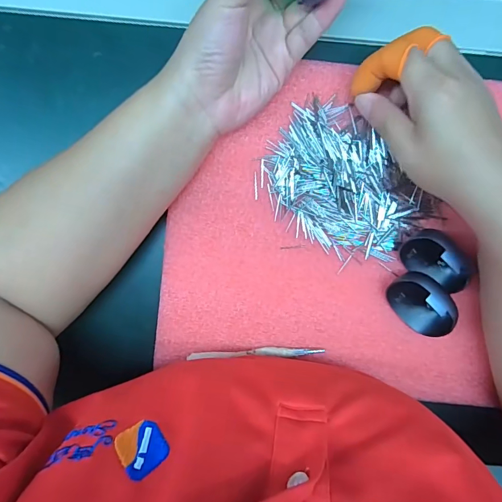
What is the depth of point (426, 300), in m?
0.288
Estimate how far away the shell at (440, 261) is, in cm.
29.8
